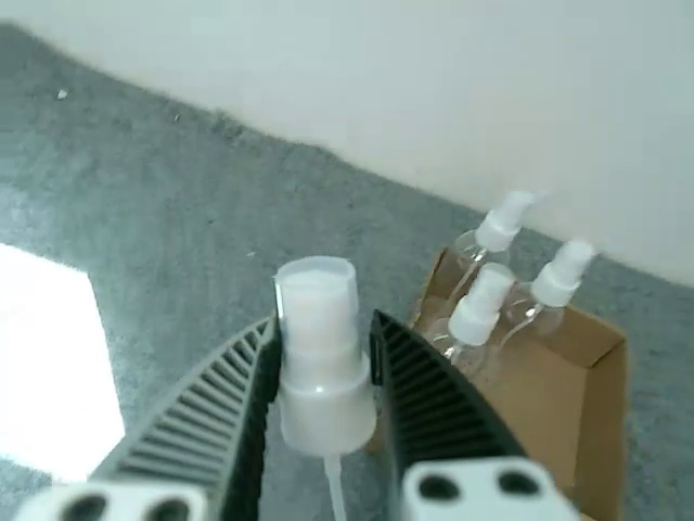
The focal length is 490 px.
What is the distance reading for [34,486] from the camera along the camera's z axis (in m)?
0.289

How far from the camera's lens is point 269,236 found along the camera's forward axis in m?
0.438

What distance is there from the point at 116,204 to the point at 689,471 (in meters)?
0.522

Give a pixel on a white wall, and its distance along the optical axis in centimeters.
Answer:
(435,87), 44.2 centimeters

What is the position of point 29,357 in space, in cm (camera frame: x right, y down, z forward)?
(-21.3, 6.5, 33.3)

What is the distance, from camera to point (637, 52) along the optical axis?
0.380m

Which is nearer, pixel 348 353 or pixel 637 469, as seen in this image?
pixel 348 353

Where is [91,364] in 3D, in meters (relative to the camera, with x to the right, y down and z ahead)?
(-0.174, 0.071, 0.339)

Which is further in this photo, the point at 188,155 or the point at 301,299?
the point at 188,155

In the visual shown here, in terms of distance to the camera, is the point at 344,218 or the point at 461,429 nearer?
the point at 461,429

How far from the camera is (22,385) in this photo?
321mm

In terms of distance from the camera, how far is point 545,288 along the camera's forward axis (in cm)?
31.2

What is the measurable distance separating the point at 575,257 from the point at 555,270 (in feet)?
0.054

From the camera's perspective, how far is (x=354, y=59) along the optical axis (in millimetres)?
441

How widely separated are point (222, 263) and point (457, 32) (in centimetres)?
27.1

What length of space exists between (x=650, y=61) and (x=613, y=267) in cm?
21.6

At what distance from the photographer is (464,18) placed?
0.394 metres

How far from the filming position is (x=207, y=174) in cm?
46.4
